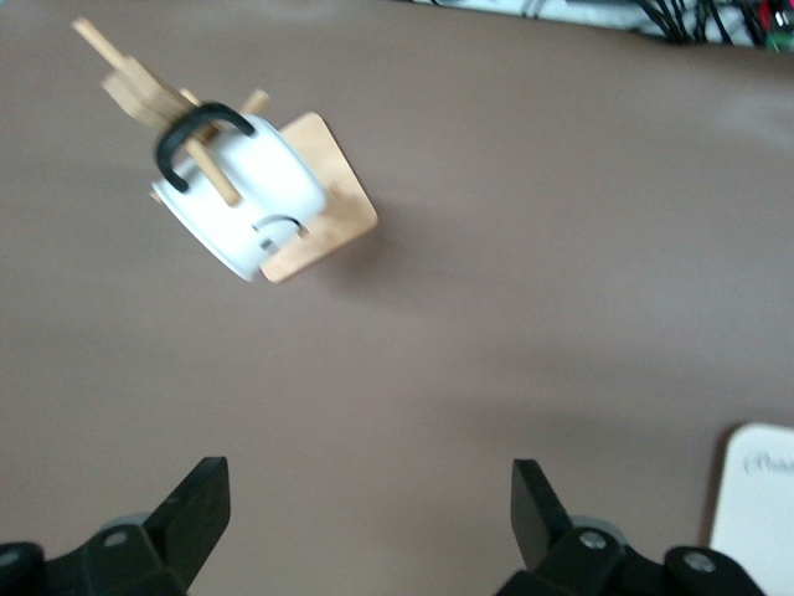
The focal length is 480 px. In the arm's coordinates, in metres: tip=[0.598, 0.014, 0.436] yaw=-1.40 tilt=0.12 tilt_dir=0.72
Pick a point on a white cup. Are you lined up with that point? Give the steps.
White cup: pixel (282, 195)
Spot straight below the gripper: (416, 357)
Error right in the picture ≈ -0.079 m
Error up in the picture ≈ 0.141 m
Picture right, in the arm's axes = (cos(yaw), sin(yaw)) = (cos(-1.40), sin(-1.40)) = (0.170, -0.985)
Picture up, in the arm's axes = (-sin(yaw), cos(yaw)) = (0.985, 0.170)
Move = error right × picture right + error up × picture up = -0.079 × (0.170, -0.985) + 0.141 × (0.985, 0.170) = (0.125, 0.102) m
Goal = tip + move = (0.598, 0.014) + (0.125, 0.102) = (0.723, 0.116) m
Length of the move = √(0.125² + 0.102²) = 0.161 m
Lined up (within 0.02 m)? 0.161 ≥ 0.02, so no
